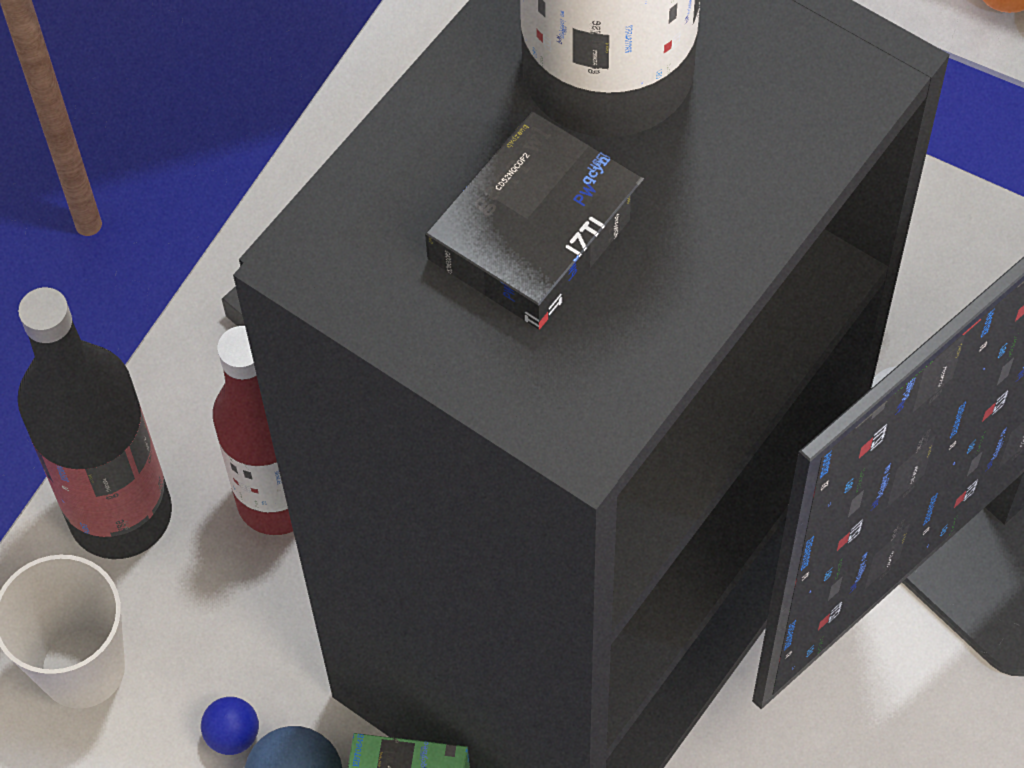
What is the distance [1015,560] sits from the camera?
1.781 meters

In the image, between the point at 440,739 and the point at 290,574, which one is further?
the point at 290,574

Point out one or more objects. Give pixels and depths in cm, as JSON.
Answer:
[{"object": "box", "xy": [535, 219], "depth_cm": 121.3}, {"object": "bottle", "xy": [90, 435], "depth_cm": 163.9}]

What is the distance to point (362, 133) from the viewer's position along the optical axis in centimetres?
126.8

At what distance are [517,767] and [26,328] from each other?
41.3cm

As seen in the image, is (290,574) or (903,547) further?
(290,574)

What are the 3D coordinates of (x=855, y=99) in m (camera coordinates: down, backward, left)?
(-0.144, -1.272, -0.173)

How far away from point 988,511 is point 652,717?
0.951ft

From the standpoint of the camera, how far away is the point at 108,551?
179.4 cm

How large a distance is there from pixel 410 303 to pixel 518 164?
0.086 metres

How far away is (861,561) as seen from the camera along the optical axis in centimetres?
150.6

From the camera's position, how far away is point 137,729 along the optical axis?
174.6 cm

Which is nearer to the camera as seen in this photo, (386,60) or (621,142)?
(621,142)

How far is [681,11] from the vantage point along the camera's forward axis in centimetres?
119.4

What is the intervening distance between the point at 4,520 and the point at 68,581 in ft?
2.650

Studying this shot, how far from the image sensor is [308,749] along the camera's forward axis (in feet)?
5.482

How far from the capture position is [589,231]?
3.968 ft

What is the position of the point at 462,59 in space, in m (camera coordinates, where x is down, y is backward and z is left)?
(-0.166, -1.288, 0.025)
